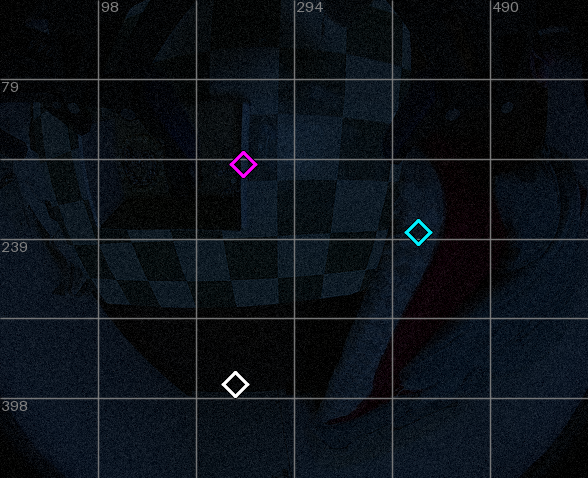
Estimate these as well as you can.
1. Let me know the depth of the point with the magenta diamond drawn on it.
18.7 centimeters
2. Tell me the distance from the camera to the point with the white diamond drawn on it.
162.4 centimeters
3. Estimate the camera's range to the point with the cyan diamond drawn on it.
34.1 centimeters
